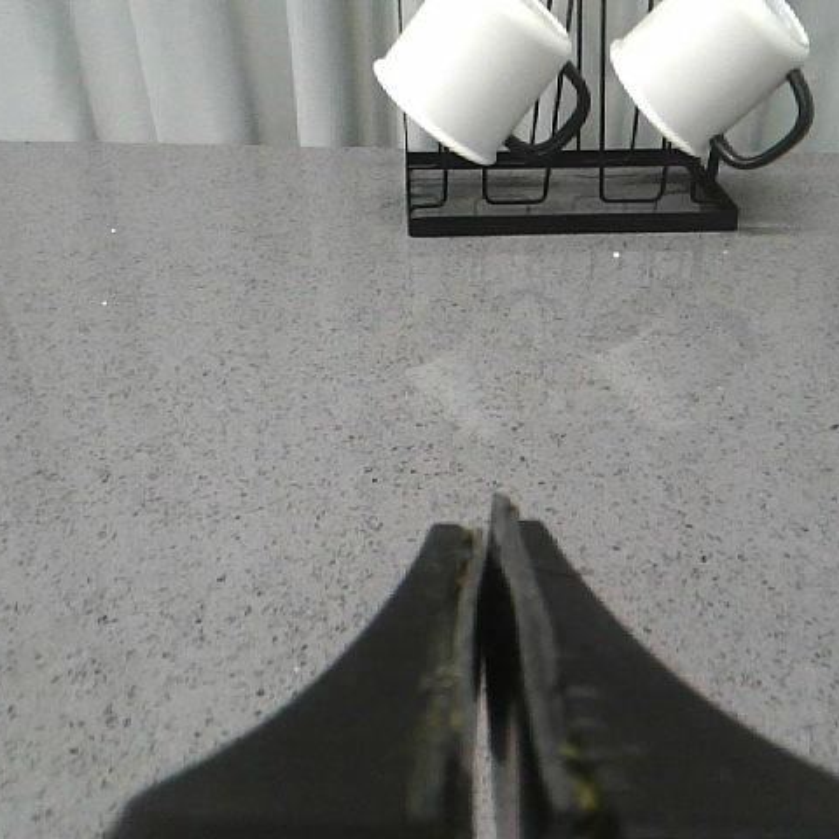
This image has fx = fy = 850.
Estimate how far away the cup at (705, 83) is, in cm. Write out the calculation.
Actual span ~ 11.1 cm
Edge pixels: (623, 83), (806, 83)
Span in the image = 806 - 623 = 183 px
Depth = focal length * actual span / span in the image = 850 * 11.1 / 183 = 51.6 cm
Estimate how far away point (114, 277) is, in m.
0.52
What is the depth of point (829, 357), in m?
0.46
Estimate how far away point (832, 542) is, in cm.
34.2
